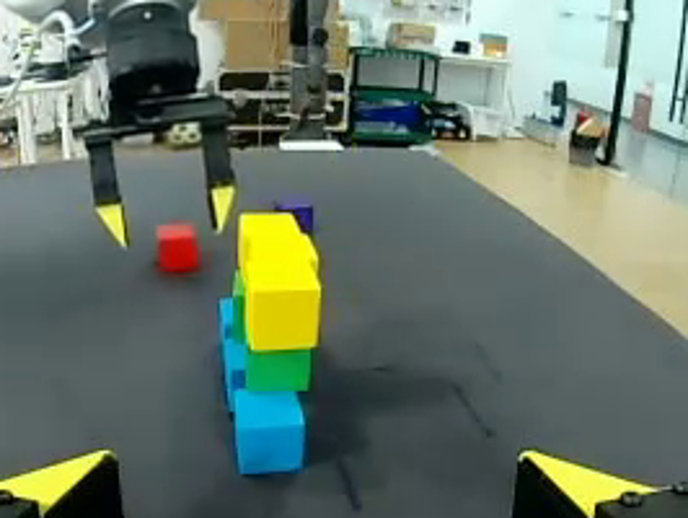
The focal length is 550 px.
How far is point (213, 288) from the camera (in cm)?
40.7
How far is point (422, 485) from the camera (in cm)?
24.3
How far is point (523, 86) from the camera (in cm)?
475.0
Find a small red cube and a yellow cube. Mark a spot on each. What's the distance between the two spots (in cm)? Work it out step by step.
Small red cube: at (174, 236), depth ≈ 42.2 cm
Yellow cube: at (283, 286), depth ≈ 22.7 cm
Offset in the image plane ≈ 11.2 cm
Depth offset = 42.2 - 22.7 = 19.5 cm
Distance = √(offset in the image plane² + depth offset²) = √(11.2² + 19.5²) = 22.5 cm
